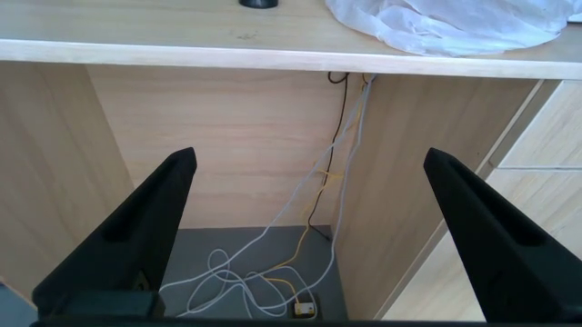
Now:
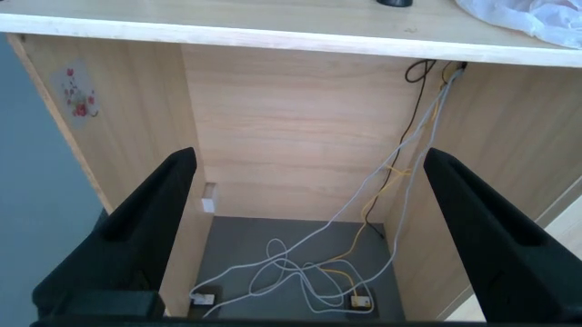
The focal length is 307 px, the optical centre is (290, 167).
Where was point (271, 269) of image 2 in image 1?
[212, 282]
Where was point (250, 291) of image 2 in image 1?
[188, 308]
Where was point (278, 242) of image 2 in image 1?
[221, 253]
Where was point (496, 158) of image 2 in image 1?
[408, 160]
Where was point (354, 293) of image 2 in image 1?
[296, 301]
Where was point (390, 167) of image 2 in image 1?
[323, 170]
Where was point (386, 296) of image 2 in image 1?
[330, 300]
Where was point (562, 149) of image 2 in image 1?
[455, 151]
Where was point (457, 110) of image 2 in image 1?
[378, 111]
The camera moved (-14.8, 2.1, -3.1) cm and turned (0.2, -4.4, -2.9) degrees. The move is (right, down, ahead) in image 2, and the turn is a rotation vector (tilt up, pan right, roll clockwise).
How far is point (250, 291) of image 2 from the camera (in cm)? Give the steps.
Same point in image 1: (188, 308)
Lens distortion: small
Without the rotation = (188, 308) rotated by (-0.2, 4.4, 2.9) degrees = (207, 301)
Shift in x = 207 - 250 = -43 px
Pixels from centre = 207 - 290 = -83 px
Depth = (focal length * move right - pixels from centre * move ahead) / shift = (307 * (-14.8) - (-83) * (-3.1)) / (-43) = (-4543.6 - 257.3) / (-43) = -4800.9 / (-43) = 111.6 cm
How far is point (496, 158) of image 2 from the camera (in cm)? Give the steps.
Same point in image 1: (408, 160)
Lens distortion: small
Without the rotation = (408, 160) rotated by (-0.2, 4.4, 2.9) degrees = (436, 168)
Shift in x = 436 - 496 = -60 px
Pixels from centre = 436 - 290 = 146 px
Depth = (focal length * move right - pixels from centre * move ahead) / shift = (307 * (-14.8) - 146 * (-3.1)) / (-60) = (-4543.6 - (-452.6)) / (-60) = -4091 / (-60) = 68.2 cm
